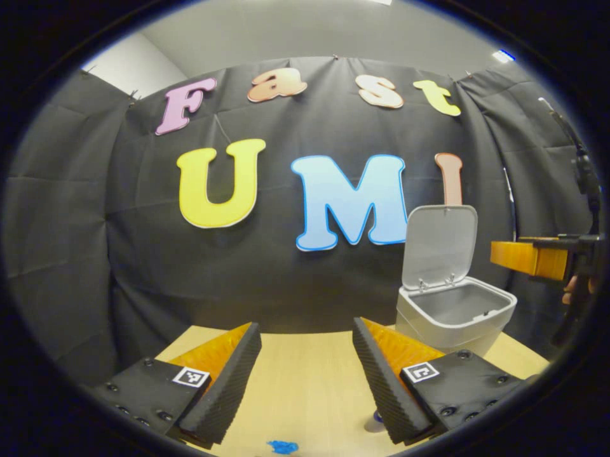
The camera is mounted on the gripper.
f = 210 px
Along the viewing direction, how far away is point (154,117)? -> 63.1 cm
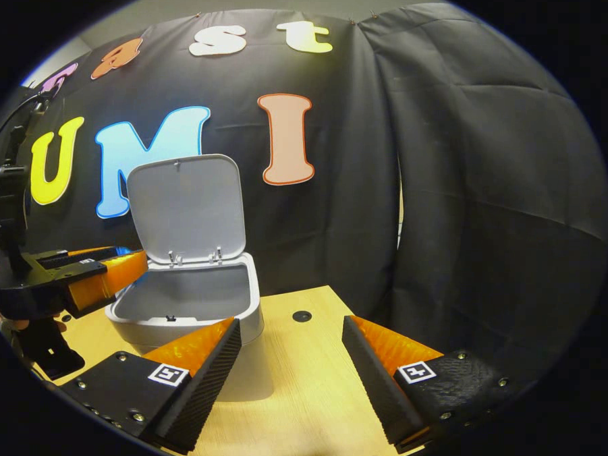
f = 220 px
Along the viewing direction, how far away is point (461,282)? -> 45.7 cm
